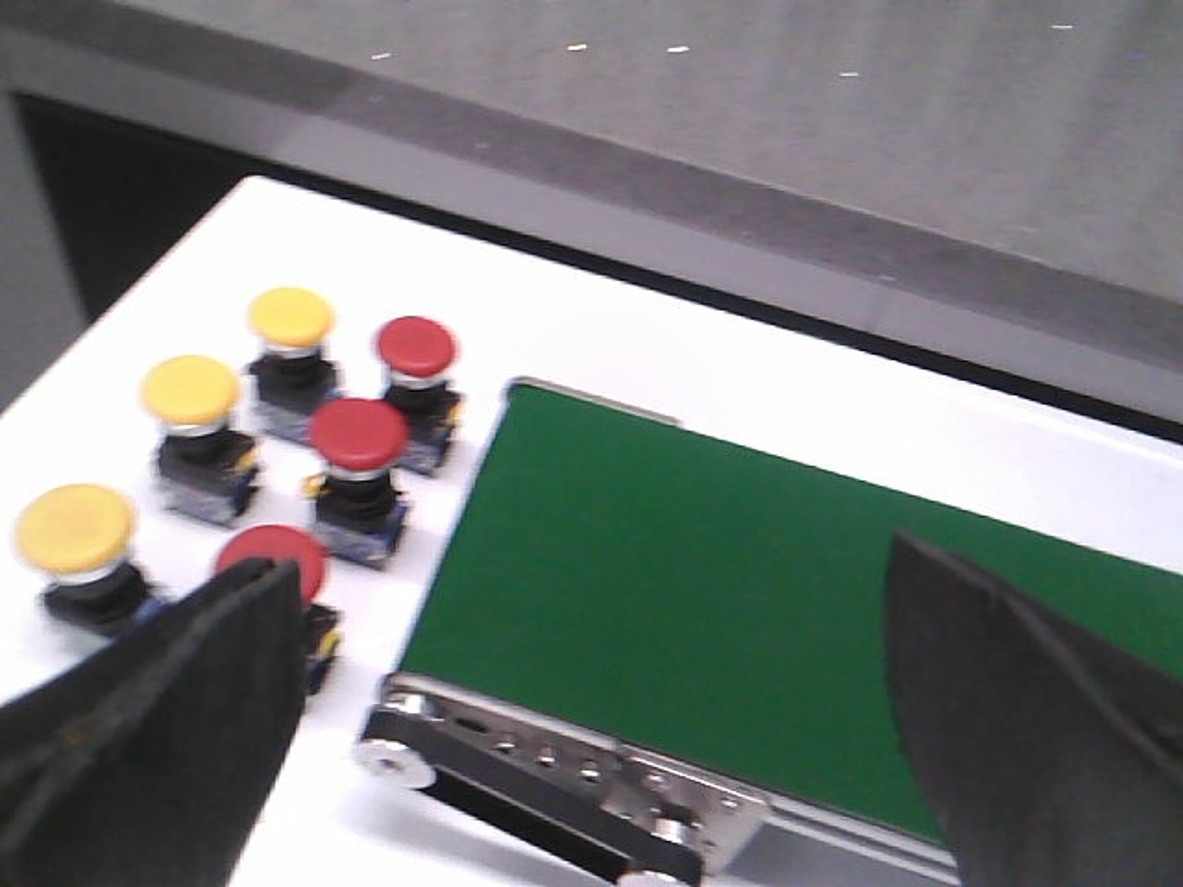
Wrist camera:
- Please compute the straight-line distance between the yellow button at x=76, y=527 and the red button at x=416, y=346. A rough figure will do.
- Approx. 15 cm.
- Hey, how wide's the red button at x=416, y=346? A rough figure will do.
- Approx. 3 cm.
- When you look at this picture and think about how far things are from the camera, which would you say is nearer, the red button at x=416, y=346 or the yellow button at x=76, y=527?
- The yellow button.
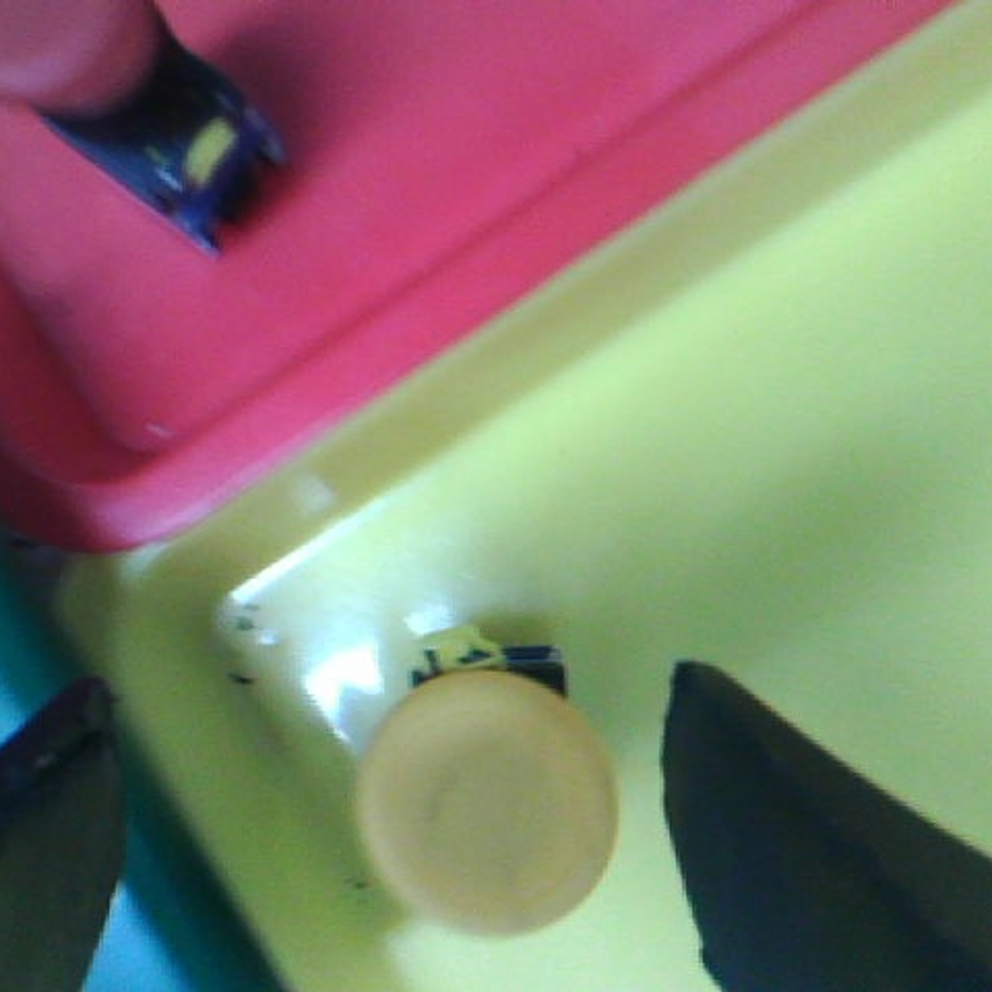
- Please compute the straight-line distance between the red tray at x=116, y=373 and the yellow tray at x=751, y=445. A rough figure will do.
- Approx. 14 cm.
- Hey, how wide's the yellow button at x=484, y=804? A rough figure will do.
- Approx. 4 cm.
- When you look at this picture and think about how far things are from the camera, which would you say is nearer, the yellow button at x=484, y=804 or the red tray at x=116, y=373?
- The yellow button.
